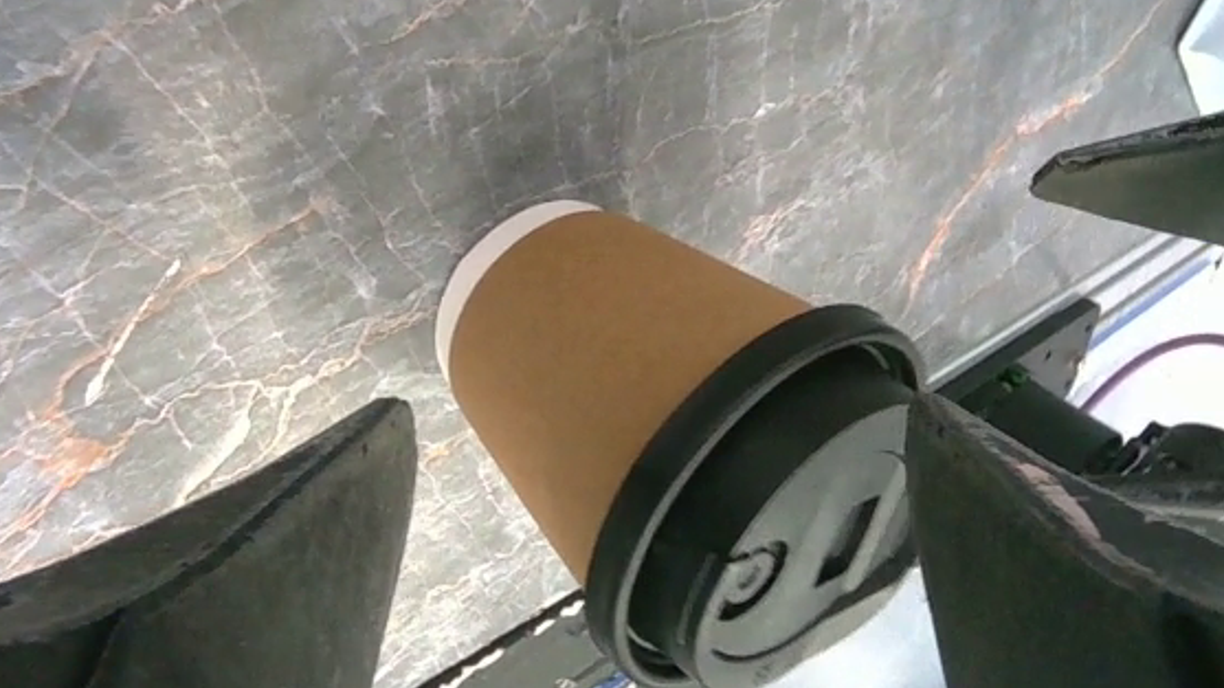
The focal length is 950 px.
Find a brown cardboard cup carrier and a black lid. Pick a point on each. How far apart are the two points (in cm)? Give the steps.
Brown cardboard cup carrier: at (682, 401), depth ≈ 17.0 cm
Black lid: at (752, 548), depth ≈ 16.7 cm
Difference in the image plane ≈ 2.8 cm
Depth difference = 17.0 - 16.7 = 0.3 cm
Straight-line distance = √(difference in the image plane² + depth difference²) = √(2.8² + 0.3²) = 2.8 cm
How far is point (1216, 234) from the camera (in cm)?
23.2
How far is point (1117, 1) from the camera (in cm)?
38.3
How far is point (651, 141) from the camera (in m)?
0.250
